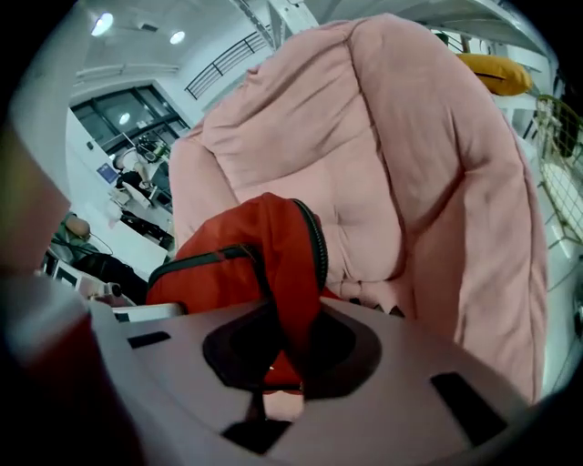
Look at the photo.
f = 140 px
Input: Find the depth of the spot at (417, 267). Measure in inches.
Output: 7.3in
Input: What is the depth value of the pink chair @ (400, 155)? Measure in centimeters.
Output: 16.1cm
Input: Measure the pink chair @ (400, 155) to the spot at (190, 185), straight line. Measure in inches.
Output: 17.2in
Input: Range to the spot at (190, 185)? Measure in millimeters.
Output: 287mm
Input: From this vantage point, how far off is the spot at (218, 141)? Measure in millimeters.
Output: 257mm
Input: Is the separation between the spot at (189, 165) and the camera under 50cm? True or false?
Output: True
